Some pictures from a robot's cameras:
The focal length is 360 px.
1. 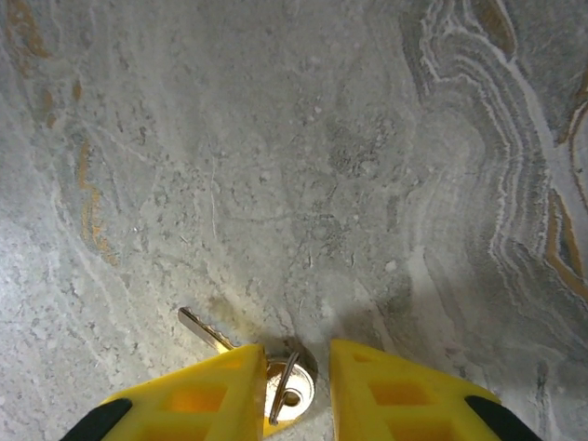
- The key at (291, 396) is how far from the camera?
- approx. 9.6 cm
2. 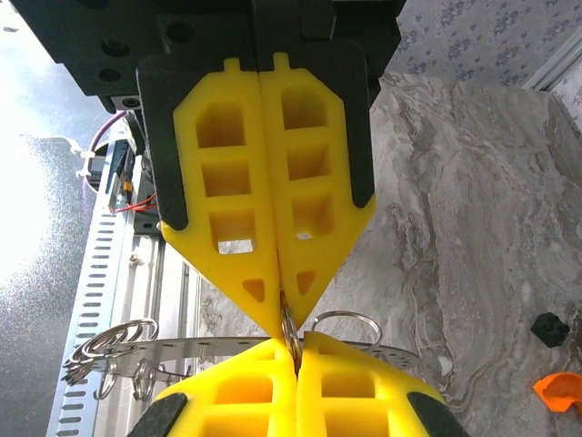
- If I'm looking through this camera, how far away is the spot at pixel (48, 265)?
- approx. 39.3 cm
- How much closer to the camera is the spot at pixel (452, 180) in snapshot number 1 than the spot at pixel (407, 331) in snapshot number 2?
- 35.3 cm
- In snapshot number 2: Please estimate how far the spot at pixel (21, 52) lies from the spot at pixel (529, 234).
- approx. 82.0 cm
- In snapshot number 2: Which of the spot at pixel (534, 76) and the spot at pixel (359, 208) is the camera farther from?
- the spot at pixel (534, 76)
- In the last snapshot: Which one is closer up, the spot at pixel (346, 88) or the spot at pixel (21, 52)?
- the spot at pixel (346, 88)
